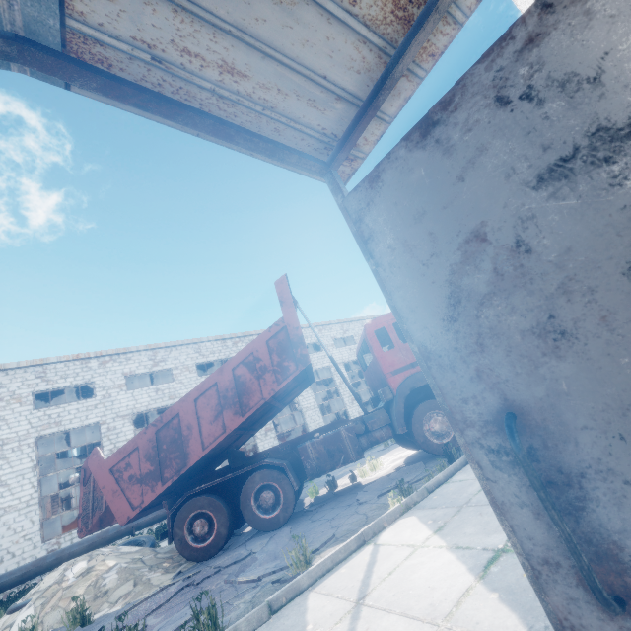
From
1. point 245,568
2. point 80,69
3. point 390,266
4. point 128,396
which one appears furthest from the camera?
point 128,396

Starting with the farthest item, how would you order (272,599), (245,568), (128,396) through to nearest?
(128,396)
(245,568)
(272,599)

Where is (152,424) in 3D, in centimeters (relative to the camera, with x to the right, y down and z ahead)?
(-396, 265, 766)

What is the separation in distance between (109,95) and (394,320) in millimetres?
7783

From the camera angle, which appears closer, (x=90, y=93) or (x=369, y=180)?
(x=369, y=180)

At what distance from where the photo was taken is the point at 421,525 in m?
4.15

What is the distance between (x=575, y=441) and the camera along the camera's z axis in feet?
2.42

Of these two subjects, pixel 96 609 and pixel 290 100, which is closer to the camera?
pixel 290 100

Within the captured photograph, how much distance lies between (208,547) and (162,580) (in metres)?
0.99

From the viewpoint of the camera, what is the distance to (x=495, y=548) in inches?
117

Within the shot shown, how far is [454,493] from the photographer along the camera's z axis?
4.85 meters

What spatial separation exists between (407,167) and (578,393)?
2.59 ft

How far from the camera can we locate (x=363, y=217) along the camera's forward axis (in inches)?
45.0

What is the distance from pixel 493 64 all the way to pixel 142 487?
900cm

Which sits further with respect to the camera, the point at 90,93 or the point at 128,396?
the point at 128,396

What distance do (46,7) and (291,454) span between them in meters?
8.37

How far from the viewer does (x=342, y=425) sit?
8289mm

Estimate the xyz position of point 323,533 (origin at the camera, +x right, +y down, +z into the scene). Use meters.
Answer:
(0.15, 3.81, 5.50)

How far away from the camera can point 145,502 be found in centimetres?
709

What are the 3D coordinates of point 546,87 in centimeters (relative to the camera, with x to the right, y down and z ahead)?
(57, -56, 77)

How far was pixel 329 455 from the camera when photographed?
724 centimetres

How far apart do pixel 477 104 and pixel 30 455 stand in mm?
23291

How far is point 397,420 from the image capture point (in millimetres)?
7559
